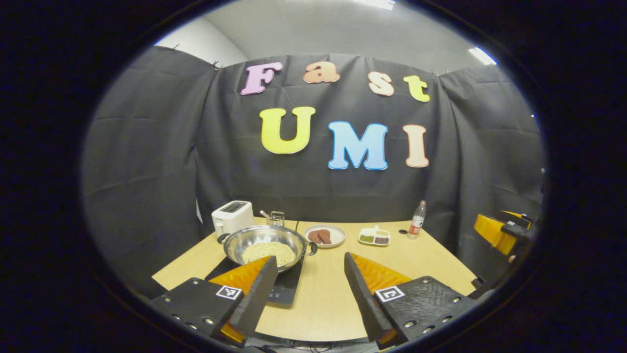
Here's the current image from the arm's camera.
Between the induction cooktop at (286, 287) and the point at (272, 245), the more distant from the lens is the point at (272, 245).
Measured from the camera, the point at (196, 127) is 909 mm away.
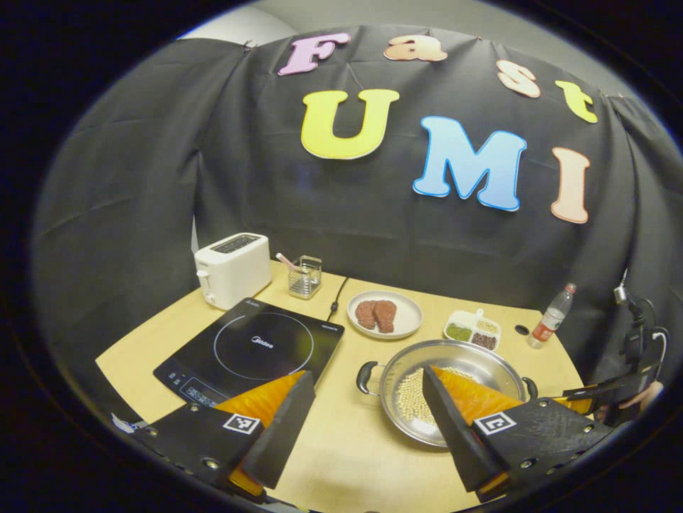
Between the black handle at (363, 377) and the pot at (408, 366), the more distant from the lens is the pot.
Measured from the camera, the point at (518, 296) is 696 mm away.
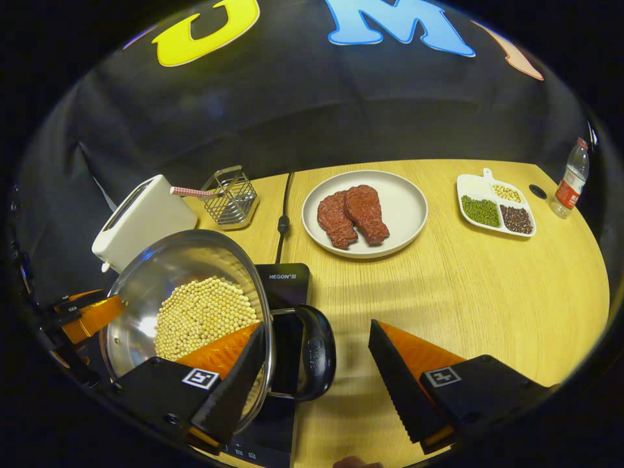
Between the cooktop at (285, 286) and the point at (405, 231), the more distant from the lens is the point at (405, 231).
Measured from the camera, the point at (450, 153) is 412 mm away.
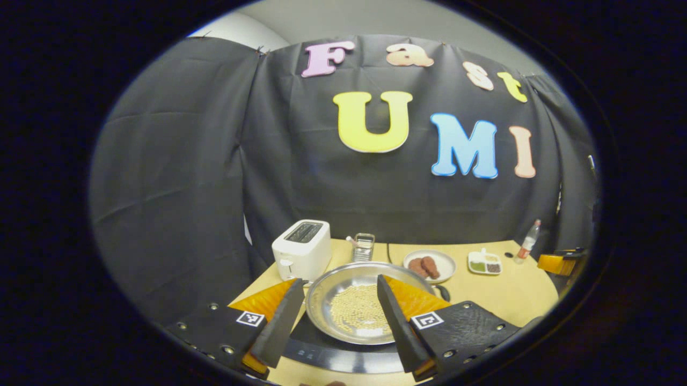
Between the point at (253, 305) and the white toaster at (301, 248), the more distant from the lens is the white toaster at (301, 248).
Measured from the camera, the steel pot at (328, 292) is 385 mm away.
